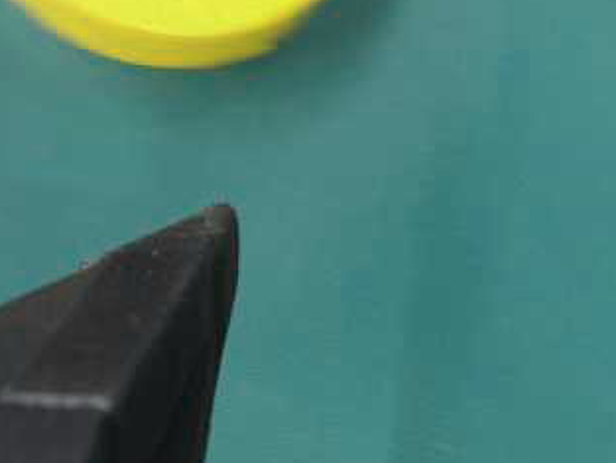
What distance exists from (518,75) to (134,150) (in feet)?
0.260

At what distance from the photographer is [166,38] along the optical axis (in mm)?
223

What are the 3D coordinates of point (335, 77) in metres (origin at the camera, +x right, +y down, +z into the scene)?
(0.005, -0.030, 0.249)

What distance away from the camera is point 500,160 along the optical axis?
0.254m

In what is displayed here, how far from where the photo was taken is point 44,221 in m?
0.231

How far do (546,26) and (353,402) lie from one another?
87 millimetres

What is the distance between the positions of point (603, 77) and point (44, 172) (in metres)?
0.115

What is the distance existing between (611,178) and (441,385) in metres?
0.056

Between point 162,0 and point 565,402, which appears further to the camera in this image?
point 565,402

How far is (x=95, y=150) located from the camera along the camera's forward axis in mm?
235

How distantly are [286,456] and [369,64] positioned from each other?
77 millimetres

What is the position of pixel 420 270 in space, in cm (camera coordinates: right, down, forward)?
(2.1, 0.8, 24.6)

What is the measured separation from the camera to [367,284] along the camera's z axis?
0.243 meters

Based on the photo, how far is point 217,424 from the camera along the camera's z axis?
0.759 ft

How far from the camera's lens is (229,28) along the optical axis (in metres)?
0.225

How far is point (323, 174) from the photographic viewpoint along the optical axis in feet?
0.803

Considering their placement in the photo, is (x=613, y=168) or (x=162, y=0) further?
(x=613, y=168)

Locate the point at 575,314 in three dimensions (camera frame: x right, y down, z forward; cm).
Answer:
(5.2, 1.6, 25.2)

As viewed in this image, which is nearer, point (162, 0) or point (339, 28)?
point (162, 0)

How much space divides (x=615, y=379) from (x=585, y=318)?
0.013 meters

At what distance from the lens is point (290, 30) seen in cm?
24.3
